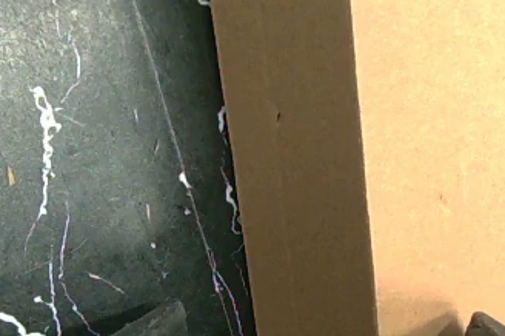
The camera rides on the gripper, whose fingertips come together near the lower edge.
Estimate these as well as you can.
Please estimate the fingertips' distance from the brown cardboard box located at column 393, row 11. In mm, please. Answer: Approximately 74 millimetres.
